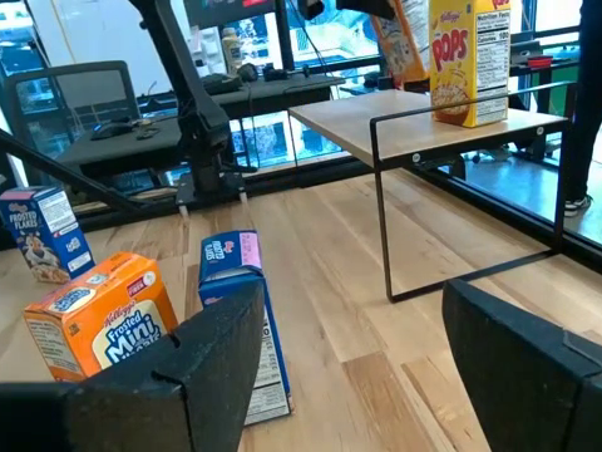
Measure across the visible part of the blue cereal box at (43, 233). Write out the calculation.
Real size ≈ 8.8 cm
Edges: (17, 245), (76, 219)
Apparent size = √((76 - 17)² + (245 - 219)²) = 64 px
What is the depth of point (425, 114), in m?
0.497
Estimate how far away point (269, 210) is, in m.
0.692
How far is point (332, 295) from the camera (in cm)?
43.7
